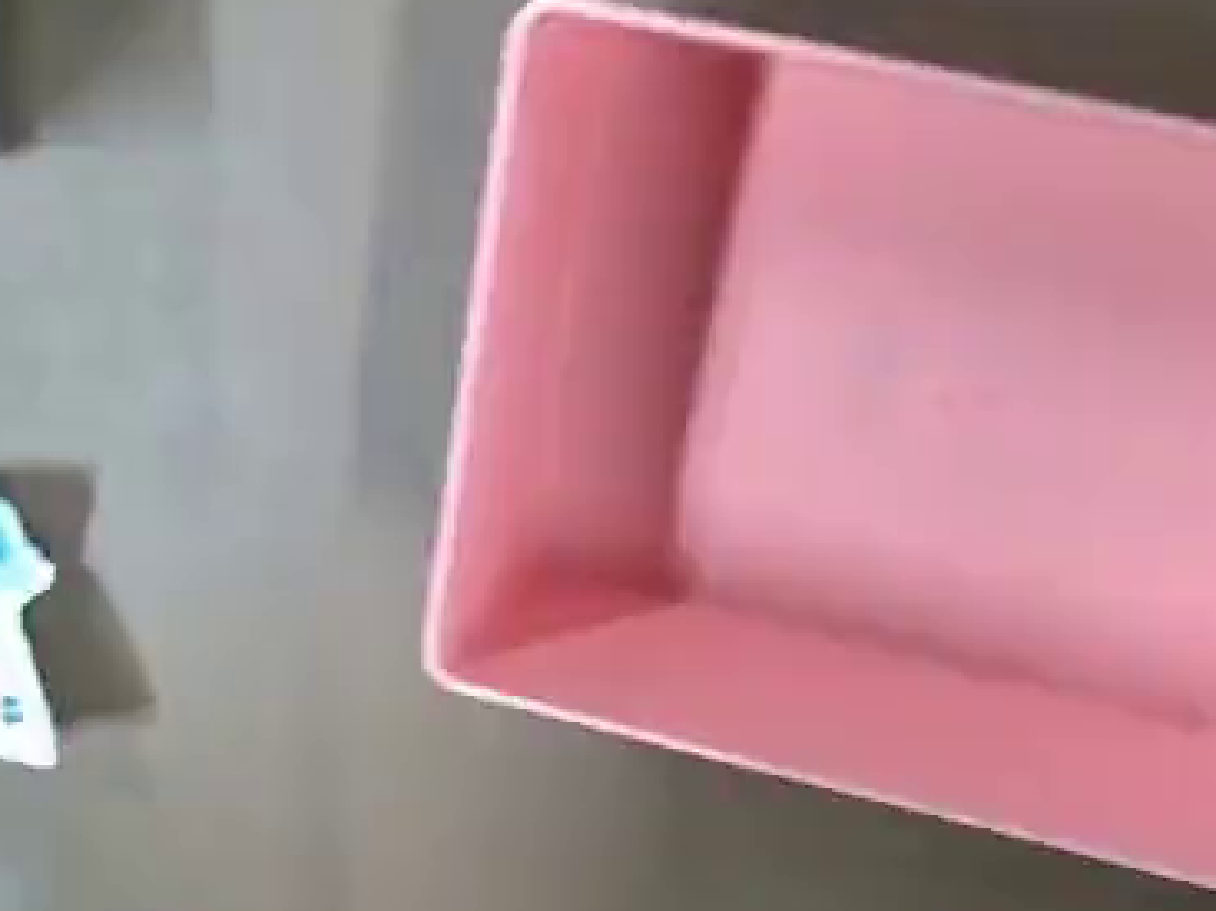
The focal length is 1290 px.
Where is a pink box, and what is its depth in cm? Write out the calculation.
Position in the image: (1012, 458)
Opposite edges: (932, 814), (1078, 100)
Apparent size = sqrt((1078 - 932)^2 + (814 - 100)^2) = 729 px
Physical size: about 25.7 cm
Depth = focal length * physical size / apparent size = 1290 * 25.7 / 729 = 45.5 cm
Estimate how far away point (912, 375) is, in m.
0.496
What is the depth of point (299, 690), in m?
0.603
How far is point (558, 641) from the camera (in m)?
0.498
